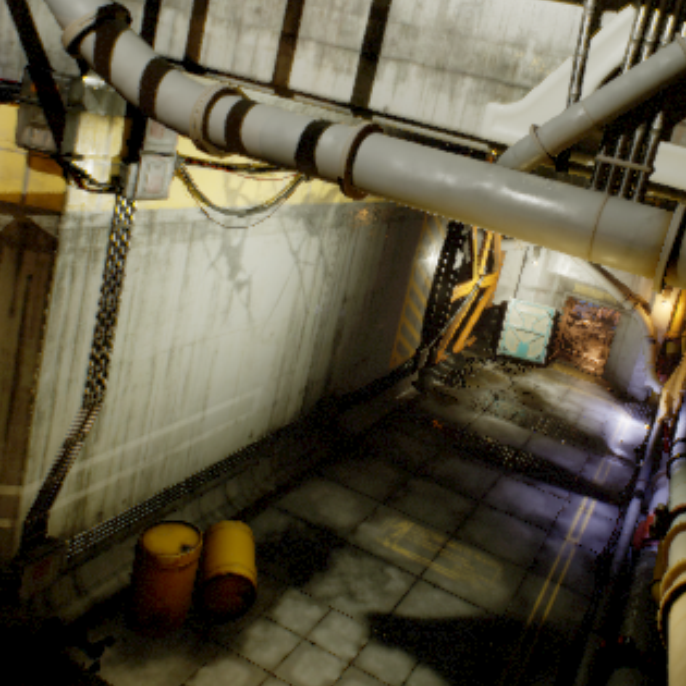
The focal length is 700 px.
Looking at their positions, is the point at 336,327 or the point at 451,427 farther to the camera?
the point at 451,427

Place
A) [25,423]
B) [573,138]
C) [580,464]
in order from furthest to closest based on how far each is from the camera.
1. [580,464]
2. [25,423]
3. [573,138]

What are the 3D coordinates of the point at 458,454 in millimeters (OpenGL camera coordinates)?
(2751, -2508, -16395)

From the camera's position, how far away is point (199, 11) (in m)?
6.59

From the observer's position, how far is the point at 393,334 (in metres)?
17.4

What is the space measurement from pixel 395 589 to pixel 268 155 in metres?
8.15

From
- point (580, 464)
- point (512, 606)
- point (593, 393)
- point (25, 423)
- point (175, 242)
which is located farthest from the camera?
point (593, 393)

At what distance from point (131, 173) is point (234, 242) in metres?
2.53

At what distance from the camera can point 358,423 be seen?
16822mm

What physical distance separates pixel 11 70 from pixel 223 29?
2481 millimetres

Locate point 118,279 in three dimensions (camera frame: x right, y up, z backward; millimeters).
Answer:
(-2655, 833, -9099)

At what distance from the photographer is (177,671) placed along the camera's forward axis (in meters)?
9.77

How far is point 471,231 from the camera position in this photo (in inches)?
792

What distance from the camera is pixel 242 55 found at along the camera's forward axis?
6.44 m

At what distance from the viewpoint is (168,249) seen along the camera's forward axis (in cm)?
967

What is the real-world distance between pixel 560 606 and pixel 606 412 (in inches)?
389

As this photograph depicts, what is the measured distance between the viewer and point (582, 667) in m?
10.3

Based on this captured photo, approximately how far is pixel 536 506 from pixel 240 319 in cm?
756

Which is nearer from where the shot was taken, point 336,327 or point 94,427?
point 94,427

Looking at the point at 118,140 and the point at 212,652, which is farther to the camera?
the point at 212,652

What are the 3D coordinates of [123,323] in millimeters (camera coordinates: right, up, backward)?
(-2694, 318, -9509)

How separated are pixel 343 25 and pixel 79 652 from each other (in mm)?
8209

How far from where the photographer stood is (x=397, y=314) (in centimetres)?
1715
